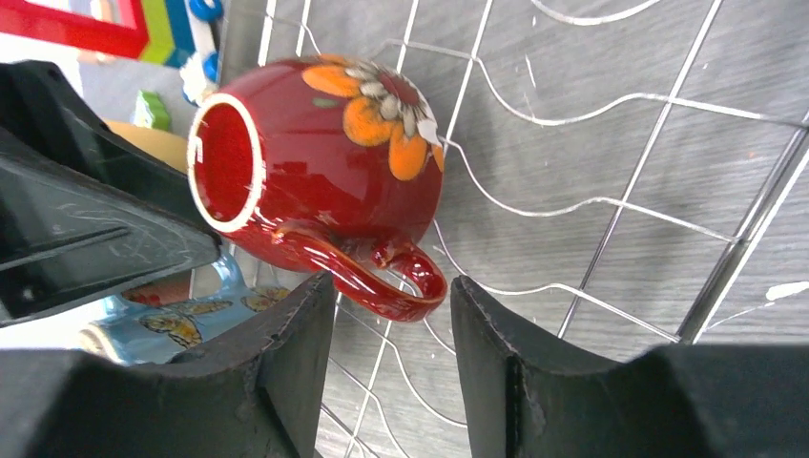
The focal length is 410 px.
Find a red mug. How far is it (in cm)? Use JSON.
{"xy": [316, 153], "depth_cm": 15.3}
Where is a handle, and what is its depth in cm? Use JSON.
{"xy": [301, 238], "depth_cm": 15.3}
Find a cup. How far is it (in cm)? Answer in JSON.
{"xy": [144, 333], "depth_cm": 19.9}
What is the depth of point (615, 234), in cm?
19.5
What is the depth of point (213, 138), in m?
0.175
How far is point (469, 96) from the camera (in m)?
0.237
